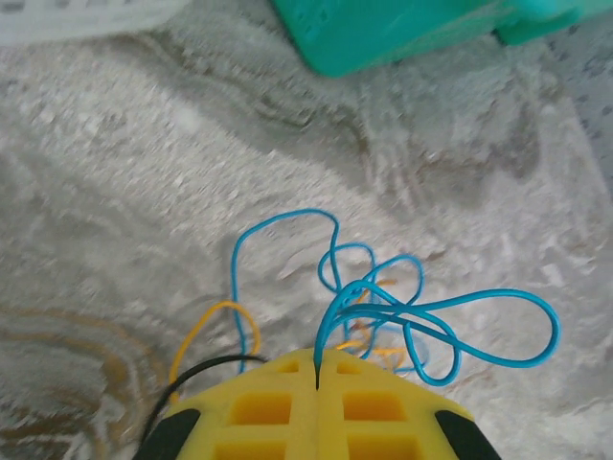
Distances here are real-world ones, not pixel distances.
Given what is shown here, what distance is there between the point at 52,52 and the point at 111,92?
21 millimetres

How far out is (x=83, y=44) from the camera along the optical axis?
0.135 meters

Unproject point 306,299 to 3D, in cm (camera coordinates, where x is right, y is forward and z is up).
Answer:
(-0.2, 16.4, -3.0)

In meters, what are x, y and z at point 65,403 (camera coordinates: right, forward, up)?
(-0.071, 0.107, -0.050)

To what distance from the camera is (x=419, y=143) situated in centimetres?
24.1

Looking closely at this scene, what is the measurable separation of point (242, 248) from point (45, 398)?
3.06 inches

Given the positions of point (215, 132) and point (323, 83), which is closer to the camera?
point (215, 132)

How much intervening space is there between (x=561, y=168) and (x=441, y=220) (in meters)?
0.231

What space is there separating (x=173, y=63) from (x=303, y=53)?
0.221 feet

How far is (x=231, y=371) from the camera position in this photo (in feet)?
0.450

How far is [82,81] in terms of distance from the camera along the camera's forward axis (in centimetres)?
13.1

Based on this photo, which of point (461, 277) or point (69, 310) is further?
point (461, 277)

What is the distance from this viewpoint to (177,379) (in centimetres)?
12.6

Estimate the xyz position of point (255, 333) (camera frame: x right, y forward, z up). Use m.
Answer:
(-0.022, 0.146, -0.040)

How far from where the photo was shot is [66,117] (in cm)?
12.5

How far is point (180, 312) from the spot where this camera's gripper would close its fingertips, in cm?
6.1

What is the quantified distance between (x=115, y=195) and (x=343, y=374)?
0.099 metres

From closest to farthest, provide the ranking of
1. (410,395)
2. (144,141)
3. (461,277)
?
(410,395) → (144,141) → (461,277)

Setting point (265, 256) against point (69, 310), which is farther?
point (265, 256)

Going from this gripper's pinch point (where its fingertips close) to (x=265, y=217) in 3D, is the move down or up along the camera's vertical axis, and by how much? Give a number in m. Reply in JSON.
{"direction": "up", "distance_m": 0.041}

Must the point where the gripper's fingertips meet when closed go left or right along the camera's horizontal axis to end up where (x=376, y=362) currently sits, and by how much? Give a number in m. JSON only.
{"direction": "right", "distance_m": 0.030}

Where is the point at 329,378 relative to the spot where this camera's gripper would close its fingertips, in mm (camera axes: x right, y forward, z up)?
(2, -18, 6)

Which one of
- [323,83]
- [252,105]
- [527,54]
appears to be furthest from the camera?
[527,54]

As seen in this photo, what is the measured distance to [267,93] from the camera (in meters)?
0.179

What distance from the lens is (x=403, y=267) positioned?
20.4 centimetres

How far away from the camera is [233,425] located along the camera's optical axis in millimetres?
59

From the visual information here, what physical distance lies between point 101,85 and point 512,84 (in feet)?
1.176
